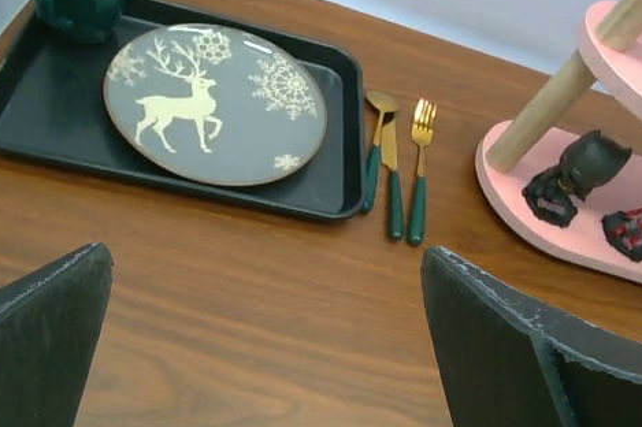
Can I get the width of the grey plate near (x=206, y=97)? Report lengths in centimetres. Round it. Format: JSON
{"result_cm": 21}

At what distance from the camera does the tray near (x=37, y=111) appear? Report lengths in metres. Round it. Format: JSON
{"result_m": 0.47}

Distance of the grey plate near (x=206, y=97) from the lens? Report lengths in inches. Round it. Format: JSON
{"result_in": 21}

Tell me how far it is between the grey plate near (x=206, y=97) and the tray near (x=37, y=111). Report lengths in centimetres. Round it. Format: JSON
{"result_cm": 15}

